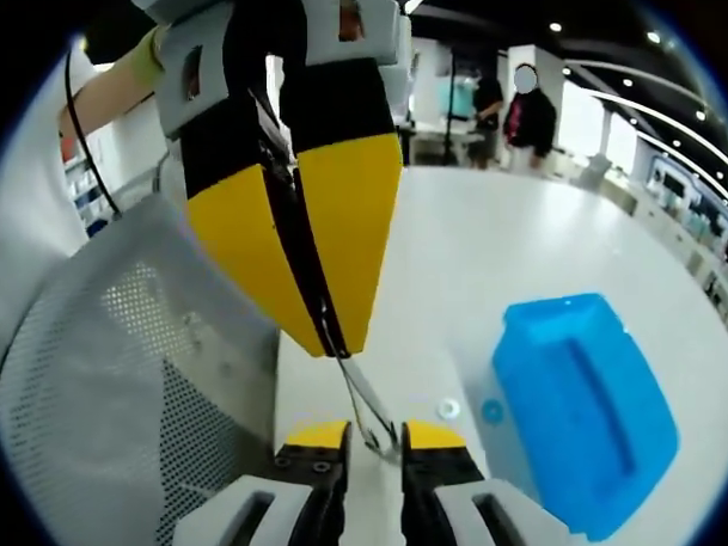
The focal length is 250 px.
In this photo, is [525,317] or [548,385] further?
[525,317]

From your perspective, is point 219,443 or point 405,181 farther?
point 405,181

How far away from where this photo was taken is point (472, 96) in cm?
127.9

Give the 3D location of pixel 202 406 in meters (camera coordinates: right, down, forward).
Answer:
(-0.111, 0.087, 0.128)

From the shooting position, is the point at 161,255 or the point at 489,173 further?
the point at 489,173

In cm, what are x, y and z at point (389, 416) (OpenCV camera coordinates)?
(1.6, 9.5, 14.9)

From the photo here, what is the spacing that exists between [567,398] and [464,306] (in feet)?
0.433

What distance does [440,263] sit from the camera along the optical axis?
28.4 cm

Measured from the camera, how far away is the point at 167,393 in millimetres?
109

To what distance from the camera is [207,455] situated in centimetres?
11.1

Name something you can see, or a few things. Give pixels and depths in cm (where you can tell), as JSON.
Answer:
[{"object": "white table", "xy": [490, 243], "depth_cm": 32.2}, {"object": "blue container", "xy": [581, 411]}, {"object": "tweezers", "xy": [365, 404]}]

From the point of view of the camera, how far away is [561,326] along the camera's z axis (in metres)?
0.168

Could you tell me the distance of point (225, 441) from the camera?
0.424ft

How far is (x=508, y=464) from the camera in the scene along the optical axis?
10.9 cm

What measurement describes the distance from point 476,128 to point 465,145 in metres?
0.203

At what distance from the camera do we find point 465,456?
6.3 centimetres

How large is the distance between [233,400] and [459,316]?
0.672ft

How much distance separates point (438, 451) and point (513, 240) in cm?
34.6
